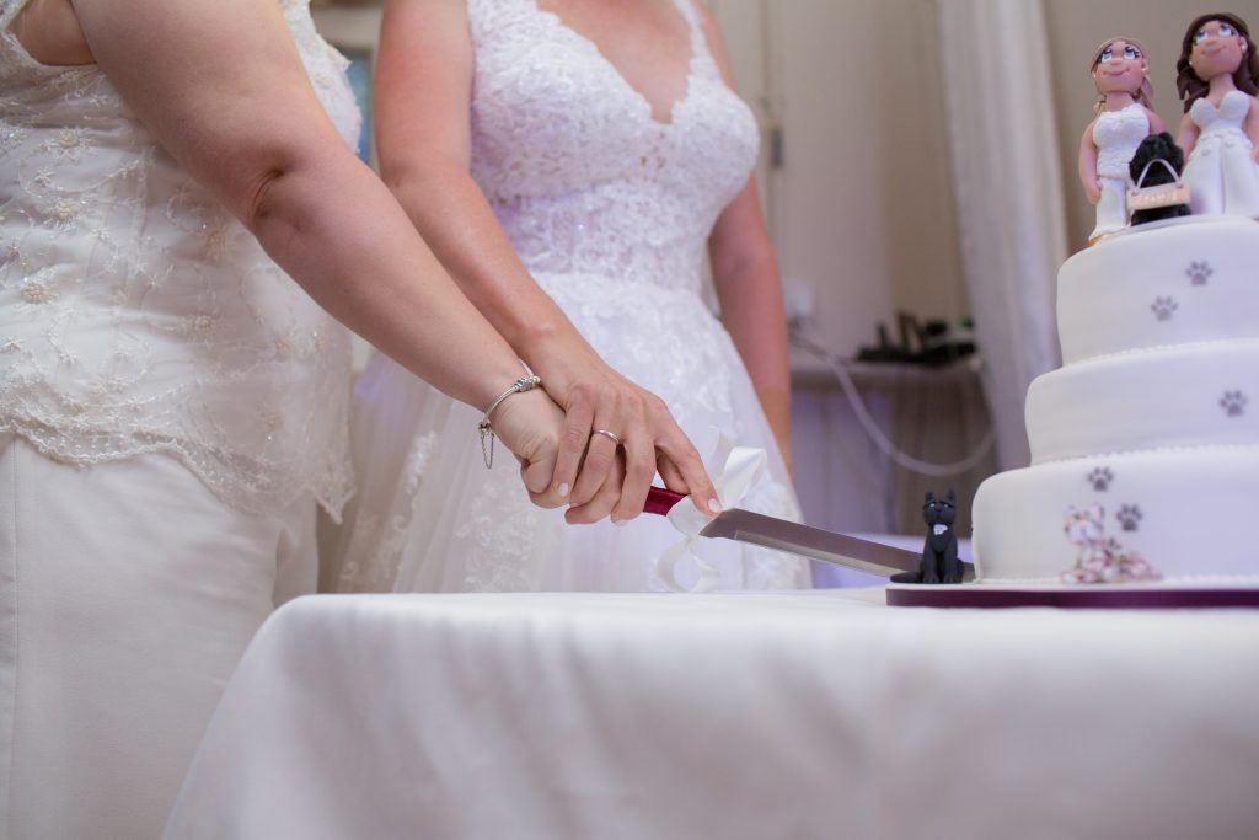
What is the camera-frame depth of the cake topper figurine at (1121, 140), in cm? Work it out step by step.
Edges: (1125, 37), (1096, 241)
True size parallel to the image plane ~ 14.8 cm
Size in pixels = sqrt((1125 - 1096)**2 + (241 - 37)**2) = 206 px
Focal length ~ 1050 px
Depth = focal length * true size / size in pixels = 1050 * 14.8 / 206 = 75.4 cm
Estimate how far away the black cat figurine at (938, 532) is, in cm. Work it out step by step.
Edges: (928, 492), (928, 584)
True size parallel to the image plane ~ 6.3 cm
Size in pixels = 584 - 492 = 92 px
Depth = focal length * true size / size in pixels = 1050 * 6.3 / 92 = 71.9 cm
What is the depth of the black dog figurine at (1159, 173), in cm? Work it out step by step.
Edges: (1159, 132), (1159, 220)
True size parallel to the image plane ~ 5.9 cm
Size in pixels = 220 - 132 = 88 px
Depth = focal length * true size / size in pixels = 1050 * 5.9 / 88 = 70.4 cm
